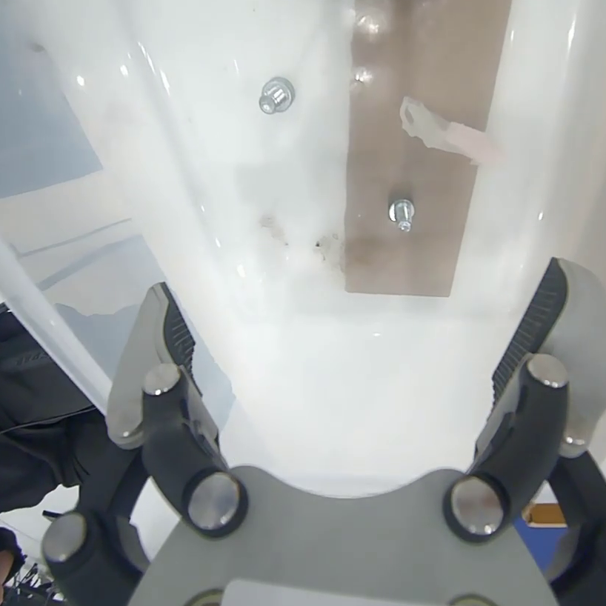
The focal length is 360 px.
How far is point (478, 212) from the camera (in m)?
0.179
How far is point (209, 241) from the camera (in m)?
0.197
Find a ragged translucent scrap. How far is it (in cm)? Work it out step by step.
Location: (449, 140)
Edge pixels: (399, 113), (495, 158)
Size in the image = sqrt((495 - 399)**2 + (158 - 113)**2) = 106 px
Actual size ~ 4.9 cm
Depth = focal length * actual size / size in the image = 360 * 4.9 / 106 = 16.6 cm
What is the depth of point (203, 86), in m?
0.149
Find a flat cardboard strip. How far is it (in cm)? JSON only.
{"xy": [418, 35], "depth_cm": 13.5}
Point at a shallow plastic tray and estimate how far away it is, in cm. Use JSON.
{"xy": [210, 109], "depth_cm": 15.4}
